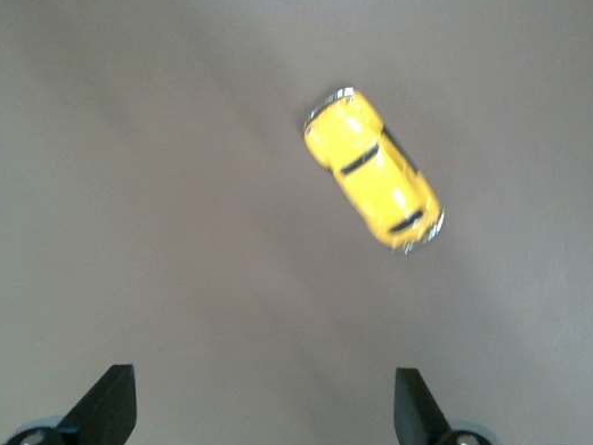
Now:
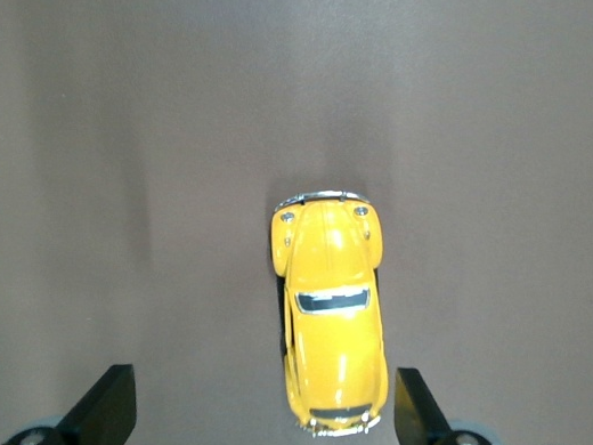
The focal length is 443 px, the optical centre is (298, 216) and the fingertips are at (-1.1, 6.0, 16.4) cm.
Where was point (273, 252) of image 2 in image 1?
[315, 156]
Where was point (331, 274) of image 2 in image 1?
[351, 146]
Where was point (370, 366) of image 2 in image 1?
[410, 185]
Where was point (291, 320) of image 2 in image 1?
[345, 188]
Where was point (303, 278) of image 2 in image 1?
[338, 158]
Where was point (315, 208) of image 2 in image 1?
[323, 114]
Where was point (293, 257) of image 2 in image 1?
[325, 149]
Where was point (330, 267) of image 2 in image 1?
[348, 142]
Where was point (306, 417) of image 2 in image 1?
[392, 240]
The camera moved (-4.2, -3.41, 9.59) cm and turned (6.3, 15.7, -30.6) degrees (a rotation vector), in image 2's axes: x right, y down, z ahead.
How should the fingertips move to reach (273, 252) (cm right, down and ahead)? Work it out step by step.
Match in image 1: (315, 156)
Lens distortion: small
Corrected for the turn = (315, 156) rotated by (-6.3, -15.7, 30.6) degrees = (214, 187)
Parallax in y = 187 - 252 = -65 px
Pixels from centre = 187 - 216 = -29 px
Depth = (focal length · move down - pixels from centre · move ahead) / parallax = (443 · (-3.41) - (-29) · 9.59) / (-65) = (-1510.63 - (-278.11)) / (-65) = -1232.52 / (-65) = 19.0 cm
Right of the camera = (x - centre x) · depth / focal length = (273 - 298) · 19.0 / 443 = -1.1 cm
Down from the camera = (y - centre y) · depth / focal length = (252 - 216) · 19.0 / 443 = 1.5 cm
Offset = (right, down, depth) - fingertips = (-1.1, 1.5, 19.0) - (-1.1, 6.0, 16.4) = (0.0, -4.5, 2.6) cm
Is that point where the fingertips would close? no
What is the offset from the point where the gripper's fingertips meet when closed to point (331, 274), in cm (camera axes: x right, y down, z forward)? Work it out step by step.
Match in image 1: (351, 146)
Lens distortion: small
Corrected for the turn = (351, 146) rotated by (-6.3, -15.7, 30.6) degrees = (250, 198)
Parallax in x = 250 - 331 = -81 px
Pixels from centre = 250 - 298 = -48 px
Depth = (focal length · move right - pixels from centre · move ahead) / parallax = (443 · (-4.2) - (-48) · 9.59) / (-81) = (-1860.6 - (-460.32)) / (-81) = -1400.28 / (-81) = 17.3 cm
Right of the camera = (x - centre x) · depth / focal length = (331 - 298) · 17.3 / 443 = 1.3 cm
Down from the camera = (y - centre y) · depth / focal length = (274 - 216) · 17.3 / 443 = 2.3 cm
Offset = (right, down, depth) - fingertips = (1.3, 2.3, 17.3) - (-1.1, 6.0, 16.4) = (2.4, -3.7, 0.9) cm
Is that point where the fingertips would close? no
